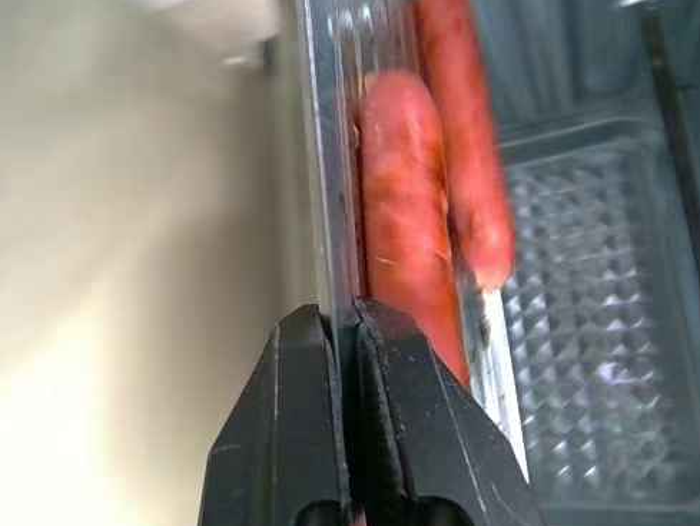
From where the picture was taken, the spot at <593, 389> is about 347 millimeters away.
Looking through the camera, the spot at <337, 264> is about 94 millimeters away.
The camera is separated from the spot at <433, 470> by 61 millimeters.
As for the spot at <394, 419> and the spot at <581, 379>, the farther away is the spot at <581, 379>.
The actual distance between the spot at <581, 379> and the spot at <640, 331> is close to 43 millimeters.
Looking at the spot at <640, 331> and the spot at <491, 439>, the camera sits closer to the spot at <491, 439>.
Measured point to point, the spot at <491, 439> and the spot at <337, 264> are 39 millimeters apart.
